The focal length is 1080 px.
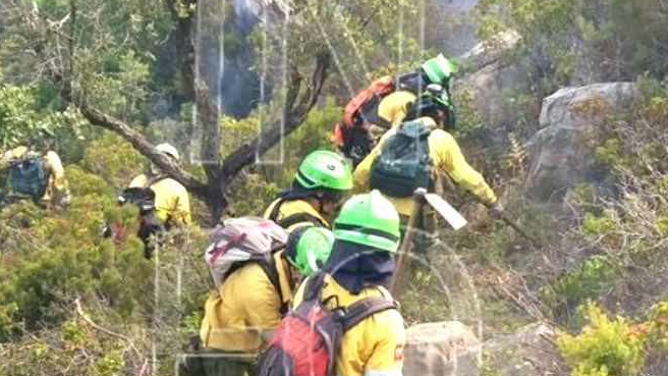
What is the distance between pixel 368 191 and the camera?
6937mm

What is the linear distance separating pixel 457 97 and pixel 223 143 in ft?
7.89

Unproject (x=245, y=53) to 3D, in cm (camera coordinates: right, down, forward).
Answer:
(-133, -202, 1628)

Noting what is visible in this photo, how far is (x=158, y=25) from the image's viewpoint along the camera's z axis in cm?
1053

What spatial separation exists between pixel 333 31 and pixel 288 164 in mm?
1996

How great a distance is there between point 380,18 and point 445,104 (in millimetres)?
1800

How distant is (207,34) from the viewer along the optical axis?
31.8 ft

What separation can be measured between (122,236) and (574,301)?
348 centimetres

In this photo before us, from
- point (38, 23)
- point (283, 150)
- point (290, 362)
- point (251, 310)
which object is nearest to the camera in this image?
point (290, 362)

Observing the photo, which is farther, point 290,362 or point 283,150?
point 283,150

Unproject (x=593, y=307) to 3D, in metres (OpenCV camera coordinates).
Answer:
(1.02, 0.47, 4.24)

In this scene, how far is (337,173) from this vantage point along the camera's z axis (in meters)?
5.54

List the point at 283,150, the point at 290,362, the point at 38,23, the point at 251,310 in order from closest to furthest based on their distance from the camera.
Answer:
the point at 290,362
the point at 251,310
the point at 38,23
the point at 283,150

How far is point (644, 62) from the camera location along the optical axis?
990 cm

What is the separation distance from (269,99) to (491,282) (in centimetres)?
432

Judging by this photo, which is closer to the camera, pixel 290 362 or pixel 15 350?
pixel 290 362

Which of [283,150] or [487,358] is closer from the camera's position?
[487,358]

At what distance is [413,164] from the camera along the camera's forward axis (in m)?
6.51

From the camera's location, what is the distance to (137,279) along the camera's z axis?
24.3 ft

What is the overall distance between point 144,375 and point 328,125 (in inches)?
203

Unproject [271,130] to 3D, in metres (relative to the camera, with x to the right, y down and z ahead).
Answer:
(-0.54, -0.49, 9.25)

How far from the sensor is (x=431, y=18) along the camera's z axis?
1531cm

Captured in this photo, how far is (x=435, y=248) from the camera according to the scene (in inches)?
294
